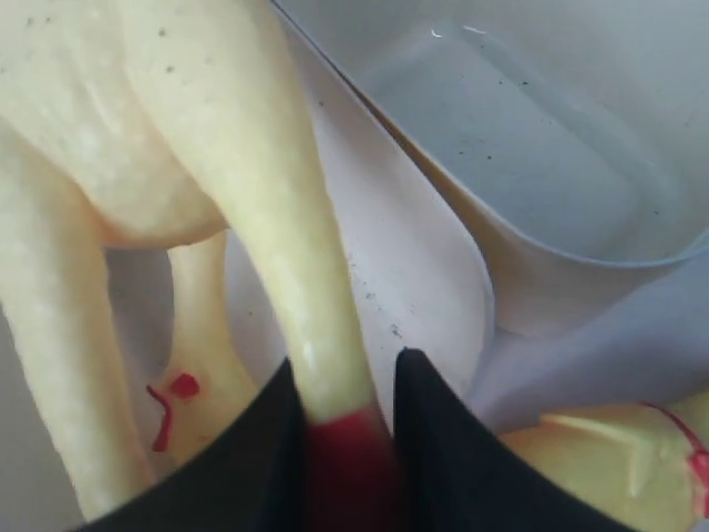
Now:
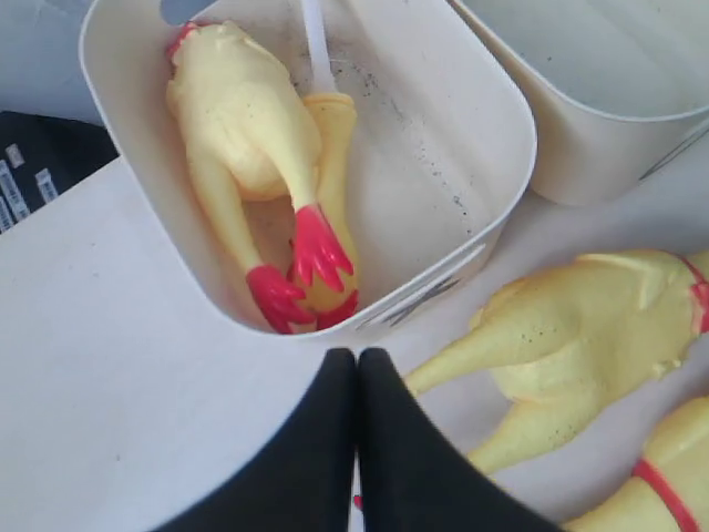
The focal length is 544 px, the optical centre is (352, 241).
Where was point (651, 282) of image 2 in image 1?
[642, 458]
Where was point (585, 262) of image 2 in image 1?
[555, 426]
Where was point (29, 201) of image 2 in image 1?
out of view
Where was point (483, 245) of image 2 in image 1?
hidden
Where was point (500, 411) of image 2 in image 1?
out of view
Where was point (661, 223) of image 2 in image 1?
[635, 357]
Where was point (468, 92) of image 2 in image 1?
[396, 214]
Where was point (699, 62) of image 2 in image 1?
[657, 165]
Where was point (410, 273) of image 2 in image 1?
hidden
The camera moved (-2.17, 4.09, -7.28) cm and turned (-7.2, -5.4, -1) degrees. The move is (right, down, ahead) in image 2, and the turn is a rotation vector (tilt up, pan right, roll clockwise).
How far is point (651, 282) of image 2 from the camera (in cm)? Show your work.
In image 1: (642, 458)
Lens distortion: small
Corrected for the turn = (642, 458) rotated by (7.2, 5.4, 1) degrees = (694, 397)
Shift in y = 397 − 282 = 115 px
Pixels from centre = 397 − 241 = 156 px
Depth = (focal length × move down − pixels from centre × move ahead) ÷ shift = (544 × 4.09 − 156 × (-7.28)) ÷ 115 = (2224.96 − (-1135.68)) ÷ 115 = 3360.64 ÷ 115 = 29.2 cm
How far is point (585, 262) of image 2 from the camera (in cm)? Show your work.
In image 1: (555, 426)
Lens distortion: small
Corrected for the turn = (555, 426) rotated by (7.2, 5.4, 1) degrees = (605, 362)
Shift in y = 362 − 262 = 100 px
Pixels from centre = 362 − 241 = 121 px
Depth = (focal length × move down − pixels from centre × move ahead) ÷ shift = (544 × 4.09 − 121 × (-7.28)) ÷ 100 = (2224.96 − (-880.88)) ÷ 100 = 3105.84 ÷ 100 = 31.1 cm
